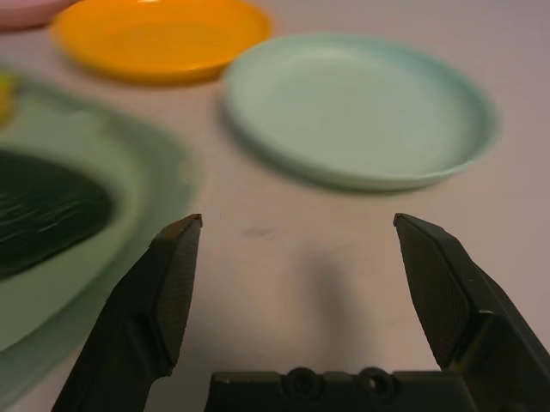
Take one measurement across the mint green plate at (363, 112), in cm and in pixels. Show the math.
Actual size ~ 18.2 cm
Edge pixels: (226, 107), (493, 117)
Size in the image = sqrt((493 - 226)**2 + (117 - 107)**2) = 267 px
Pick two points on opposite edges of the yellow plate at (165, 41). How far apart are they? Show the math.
Actual size ~ 16.8 cm
Edge pixels: (59, 41), (259, 41)
Size in the image = 259 - 59 = 200 px
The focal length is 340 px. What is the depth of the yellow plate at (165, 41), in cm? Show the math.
Depth = focal length * actual size / size in the image = 340 * 16.8 / 200 = 28.6 cm
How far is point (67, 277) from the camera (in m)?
0.158
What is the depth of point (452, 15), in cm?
39.2
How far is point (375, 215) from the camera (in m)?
0.202
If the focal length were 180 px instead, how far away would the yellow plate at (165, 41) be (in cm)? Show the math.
Depth = focal length * actual size / size in the image = 180 * 16.8 / 200 = 15.1 cm
